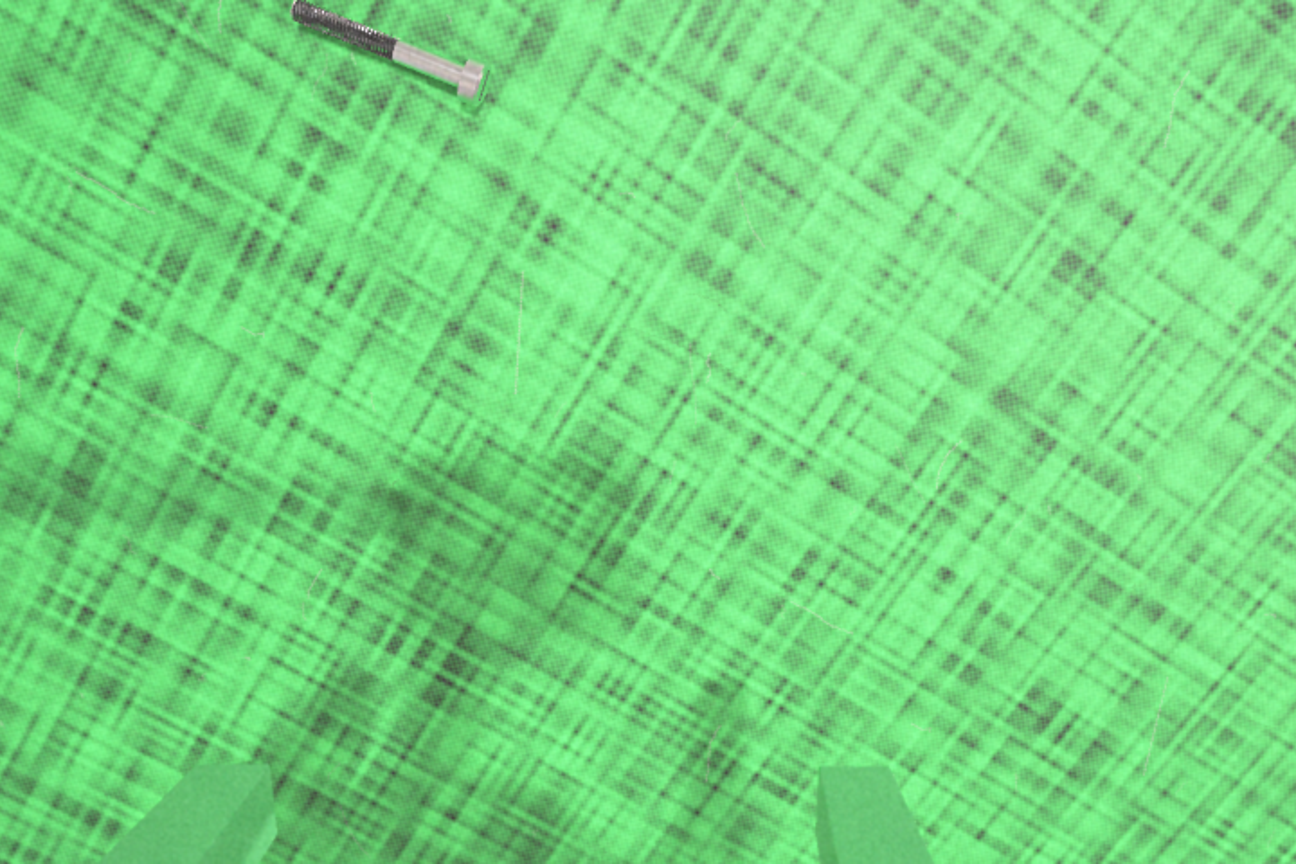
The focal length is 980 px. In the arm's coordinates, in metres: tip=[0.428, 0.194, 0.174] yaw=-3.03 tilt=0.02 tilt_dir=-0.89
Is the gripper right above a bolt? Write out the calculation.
Bolt: at (398, 51)
Going straight down, the gripper lands at: (613, 551)
Offset right in the image ≈ -0.034 m
Offset up in the image ≈ 0.090 m
Image right, in the arm's axes = (cos(yaw), sin(yaw)) = (cos(-3.03), sin(-3.03)) = (-0.994, -0.111)
Image up, in the arm's axes = (-sin(yaw), cos(yaw)) = (0.111, -0.994)
Move = offset right × image right + offset up × image up = -0.034 × (-0.994, -0.111) + 0.090 × (0.111, -0.994) = (0.044, -0.086) m
Goal = tip + move = (0.428, 0.194) + (0.044, -0.086) = (0.472, 0.108) m
Distance to move = √(0.044² + (-0.086)²) = 0.097 m
Lined up (within 0.02 m)? 0.097 ≥ 0.02, so no
